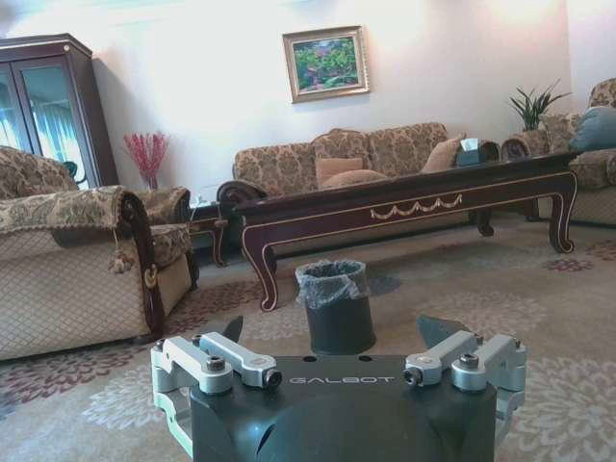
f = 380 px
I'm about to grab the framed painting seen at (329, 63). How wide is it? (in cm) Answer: 79.9
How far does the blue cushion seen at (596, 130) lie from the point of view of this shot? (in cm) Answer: 236.1
